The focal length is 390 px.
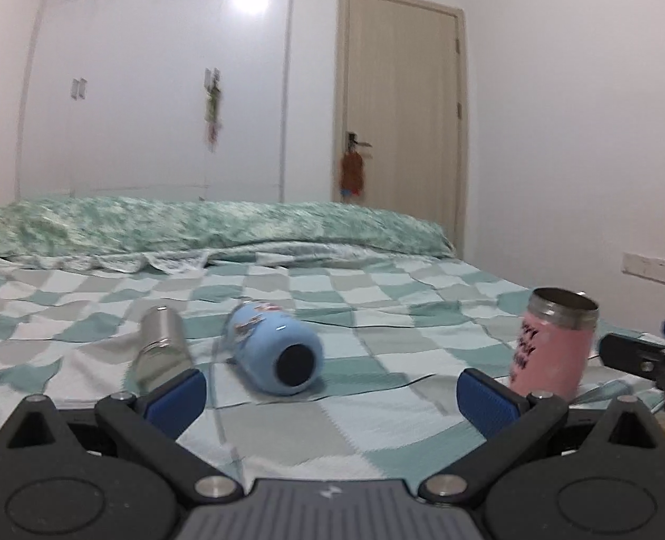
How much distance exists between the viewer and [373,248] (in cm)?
115.8

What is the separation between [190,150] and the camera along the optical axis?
2.112 metres

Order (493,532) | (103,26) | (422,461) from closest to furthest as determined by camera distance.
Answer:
(493,532) → (422,461) → (103,26)

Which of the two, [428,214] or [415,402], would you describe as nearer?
[415,402]

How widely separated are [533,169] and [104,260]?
2.047 meters

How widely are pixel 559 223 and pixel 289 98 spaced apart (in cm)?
166.6

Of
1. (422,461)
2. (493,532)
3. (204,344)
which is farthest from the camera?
(204,344)

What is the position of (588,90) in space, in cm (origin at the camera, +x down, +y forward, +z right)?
(-85.6, 143.6, 120.9)

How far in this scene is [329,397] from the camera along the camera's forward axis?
1.256 feet

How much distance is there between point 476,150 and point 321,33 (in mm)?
1267

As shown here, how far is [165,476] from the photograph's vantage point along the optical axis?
0.062 m

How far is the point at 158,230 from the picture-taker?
43.04 inches

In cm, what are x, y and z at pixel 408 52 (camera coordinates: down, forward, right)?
(-142.9, 228.2, 49.6)

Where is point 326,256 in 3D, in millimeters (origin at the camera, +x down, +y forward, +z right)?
(-38, 1081, -17)

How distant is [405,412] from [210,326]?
0.325m

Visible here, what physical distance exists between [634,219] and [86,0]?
3299mm

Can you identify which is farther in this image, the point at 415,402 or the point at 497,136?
the point at 497,136

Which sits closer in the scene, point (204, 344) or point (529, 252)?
point (204, 344)

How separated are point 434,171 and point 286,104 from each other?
1035mm

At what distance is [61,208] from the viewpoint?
1091 millimetres

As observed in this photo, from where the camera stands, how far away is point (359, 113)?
2.290m

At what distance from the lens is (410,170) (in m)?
2.426

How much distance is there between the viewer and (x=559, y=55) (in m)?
1.571
